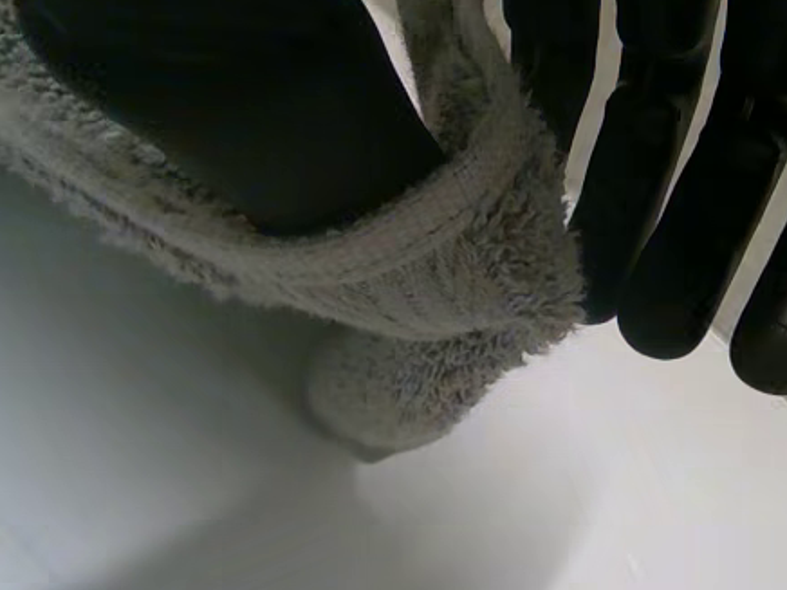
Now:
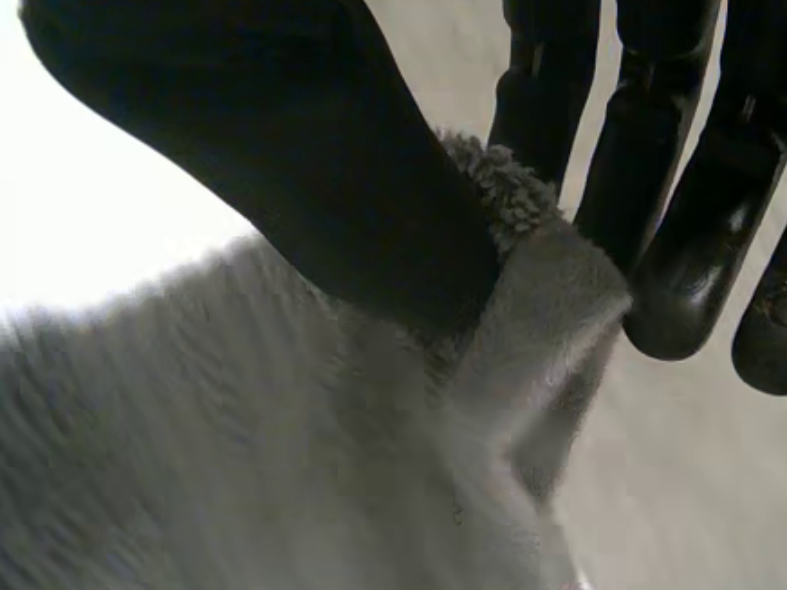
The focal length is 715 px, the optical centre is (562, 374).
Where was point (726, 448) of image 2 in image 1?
out of view
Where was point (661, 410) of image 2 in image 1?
out of view
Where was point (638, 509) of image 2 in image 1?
out of view
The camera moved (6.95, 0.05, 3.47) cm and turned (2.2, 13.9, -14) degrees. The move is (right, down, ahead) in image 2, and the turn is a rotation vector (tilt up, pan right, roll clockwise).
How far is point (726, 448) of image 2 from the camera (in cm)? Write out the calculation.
In image 1: out of view, so can't triangulate
Depth by eye ≈ 60.1 cm
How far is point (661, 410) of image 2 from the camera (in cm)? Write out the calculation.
In image 1: out of view, so can't triangulate
Depth by eye ≈ 60.6 cm
